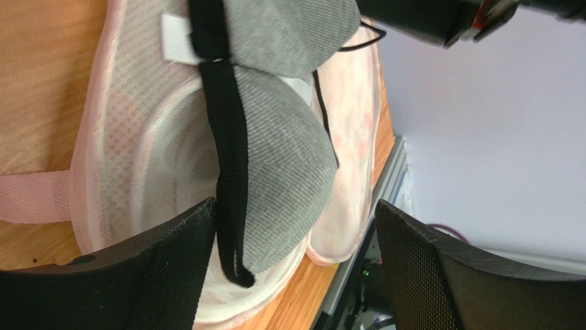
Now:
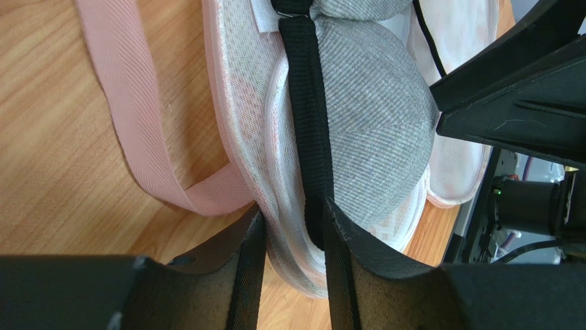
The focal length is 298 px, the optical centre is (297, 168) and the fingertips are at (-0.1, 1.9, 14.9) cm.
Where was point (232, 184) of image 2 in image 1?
[44, 195]
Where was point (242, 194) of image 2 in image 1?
[52, 210]
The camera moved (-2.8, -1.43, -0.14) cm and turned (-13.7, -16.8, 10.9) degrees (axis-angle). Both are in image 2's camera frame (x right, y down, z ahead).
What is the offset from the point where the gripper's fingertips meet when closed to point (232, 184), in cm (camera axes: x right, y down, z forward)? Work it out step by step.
In image 1: (44, 195)
Lens distortion: small
With the camera's turn undone = (44, 195) rotated by (13.7, 16.8, -10.9) degrees = (170, 157)
Parallax in x = 170 - 232 = -62 px
Pixels from centre = 170 - 297 = -127 px
Depth = (focal length × move right - pixels from centre × move ahead) / parallax = (298 × (-2.8) - (-127) × (-0.14)) / (-62) = (-834.4 - 17.78) / (-62) = -852.18 / (-62) = 13.7 cm
Right of the camera = (x - centre x) × depth / focal length = (232 - 297) × 13.7 / 298 = -3.0 cm
Down from the camera = (y - centre y) × depth / focal length = (184 - 168) × 13.7 / 298 = 0.7 cm
From the fingertips = (right, down, depth) - fingertips = (-3.0, 0.7, 13.7) - (-0.1, 1.9, 14.9) = (-2.9, -1.2, -1.2) cm
Between the fingers? maybe
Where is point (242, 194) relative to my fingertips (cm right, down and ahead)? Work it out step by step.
In image 1: (52, 210)
Lens distortion: small
With the camera's turn undone = (52, 210) rotated by (13.7, 16.8, -10.9) degrees = (179, 168)
Parallax in x = 179 - 242 = -63 px
Pixels from centre = 179 - 297 = -118 px
Depth = (focal length × move right - pixels from centre × move ahead) / parallax = (298 × (-2.8) - (-118) × (-0.14)) / (-63) = (-834.4 - 16.52) / (-63) = -850.92 / (-63) = 13.5 cm
Right of the camera = (x - centre x) × depth / focal length = (242 - 297) × 13.5 / 298 = -2.5 cm
Down from the camera = (y - centre y) × depth / focal length = (194 - 168) × 13.5 / 298 = 1.2 cm
From the fingertips = (right, down, depth) - fingertips = (-2.5, 1.2, 13.5) - (-0.1, 1.9, 14.9) = (-2.4, -0.7, -1.4) cm
Between the fingers? maybe
